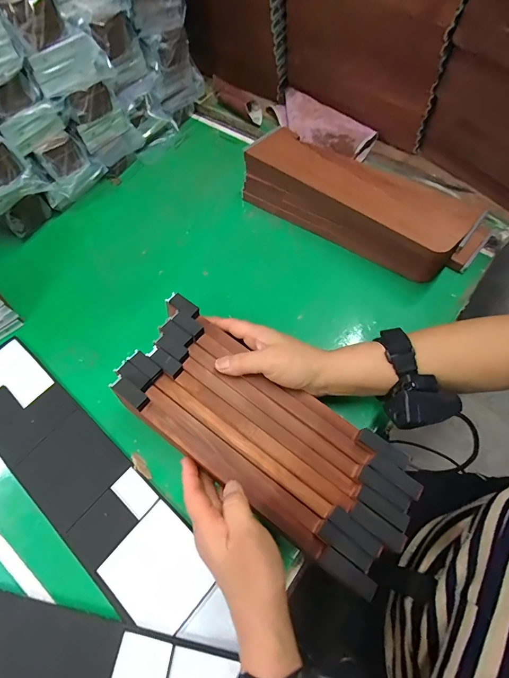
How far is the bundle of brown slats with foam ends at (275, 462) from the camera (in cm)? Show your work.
Edge pixels: (133, 353), (402, 547)
Actual span ≈ 32.4 cm
Apparent span = √((402 - 133)² + (547 - 353)²) = 332 px
Focal length ≈ 350 px
Distance from the camera = focal length · actual span / apparent span = 350 · 32.4 / 332 = 34.2 cm
